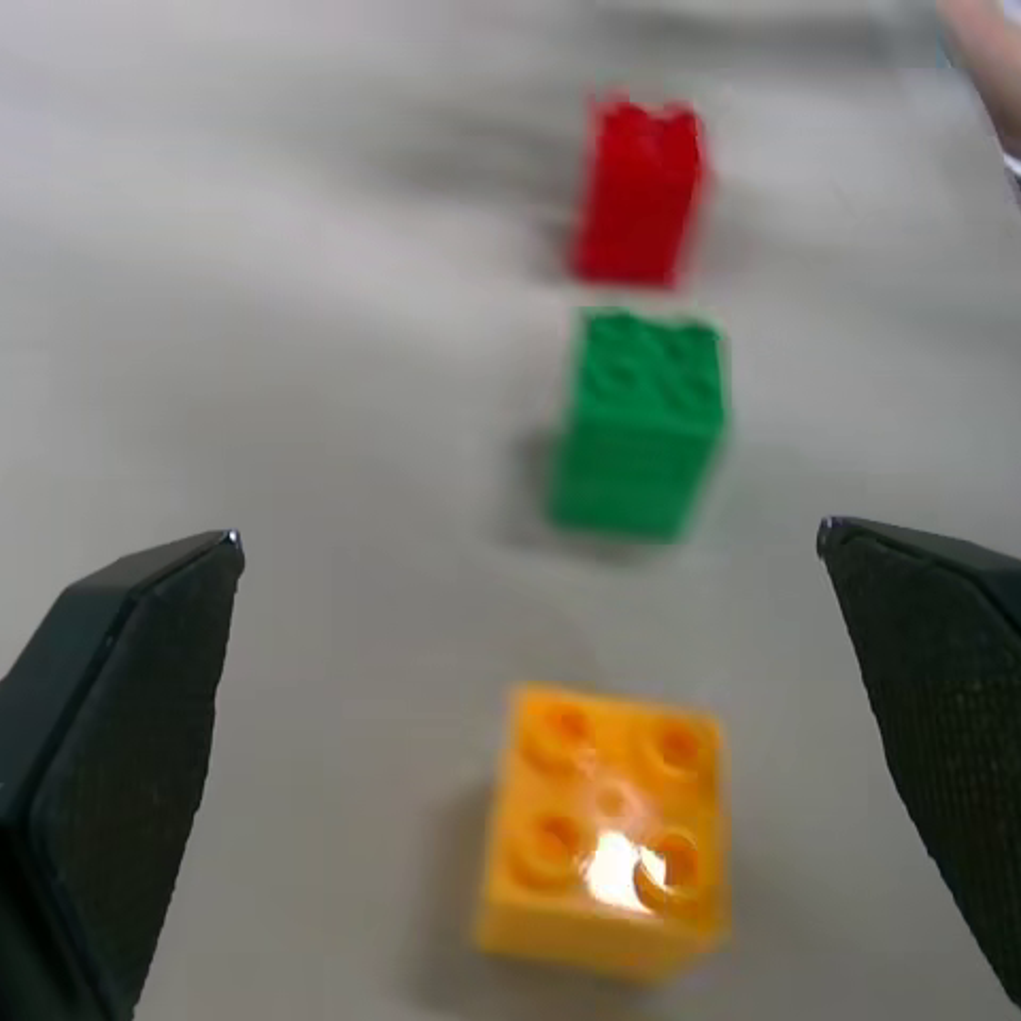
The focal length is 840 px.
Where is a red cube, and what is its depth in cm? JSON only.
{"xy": [645, 179], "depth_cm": 21.0}
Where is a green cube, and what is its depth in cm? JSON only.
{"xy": [645, 415], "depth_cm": 16.0}
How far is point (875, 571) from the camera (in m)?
0.091
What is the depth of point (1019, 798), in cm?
6.6
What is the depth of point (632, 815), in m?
0.117
